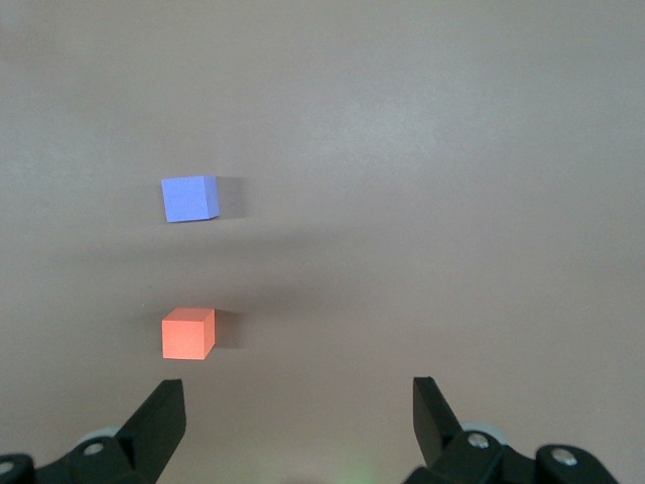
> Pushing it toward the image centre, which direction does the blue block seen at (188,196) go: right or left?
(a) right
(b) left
(a) right
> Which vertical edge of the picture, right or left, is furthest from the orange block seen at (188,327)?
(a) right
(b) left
(a) right
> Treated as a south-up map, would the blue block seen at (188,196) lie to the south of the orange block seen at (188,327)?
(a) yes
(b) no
(a) yes
